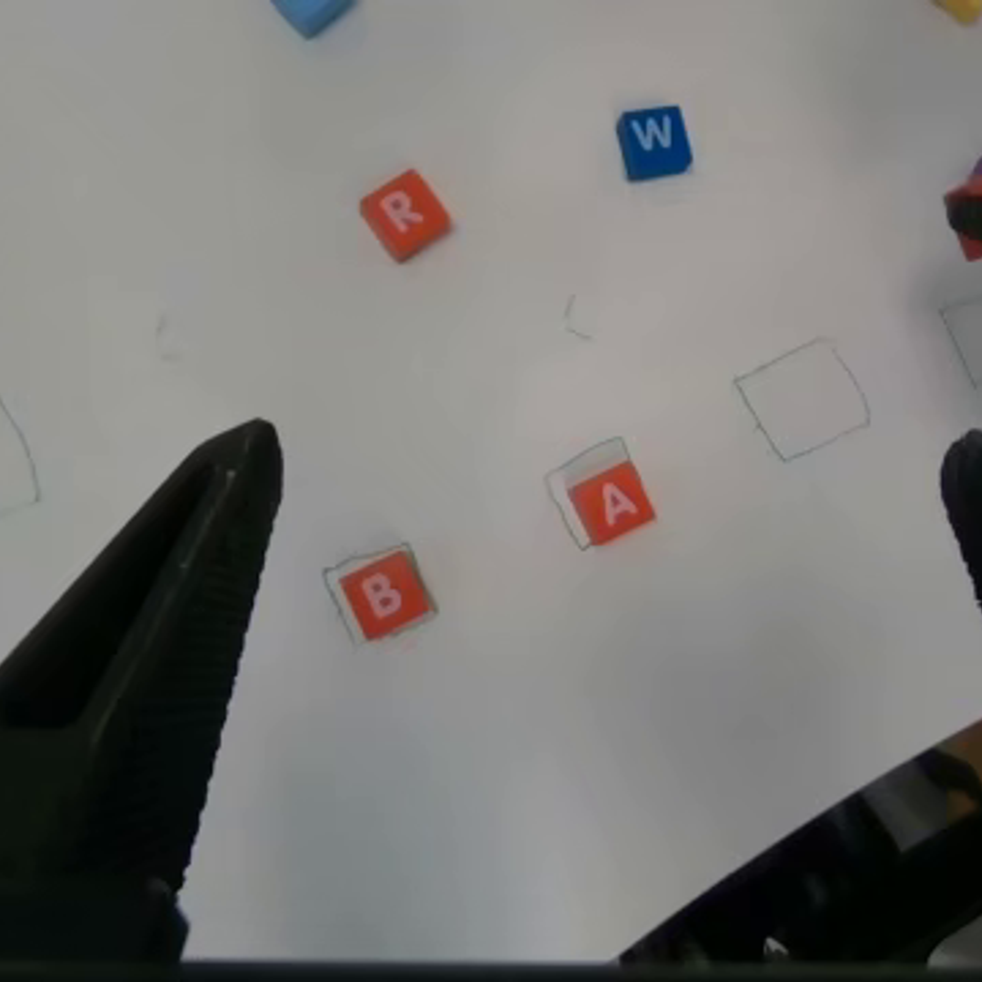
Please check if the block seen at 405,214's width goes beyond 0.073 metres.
no
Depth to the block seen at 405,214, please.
40 centimetres
